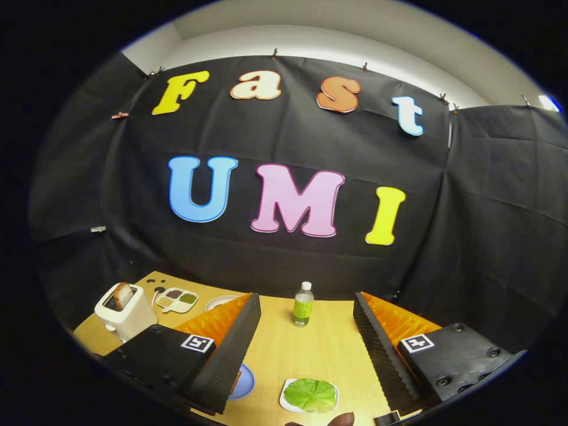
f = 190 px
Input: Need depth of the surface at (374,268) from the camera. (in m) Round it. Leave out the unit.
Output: 0.82
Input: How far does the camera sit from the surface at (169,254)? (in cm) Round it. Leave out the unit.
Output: 82
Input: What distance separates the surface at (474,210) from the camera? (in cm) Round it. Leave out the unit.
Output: 57
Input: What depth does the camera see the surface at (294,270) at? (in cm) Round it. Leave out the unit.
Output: 82
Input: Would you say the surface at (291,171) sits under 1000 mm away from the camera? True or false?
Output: True.
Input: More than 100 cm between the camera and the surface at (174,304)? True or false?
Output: False.
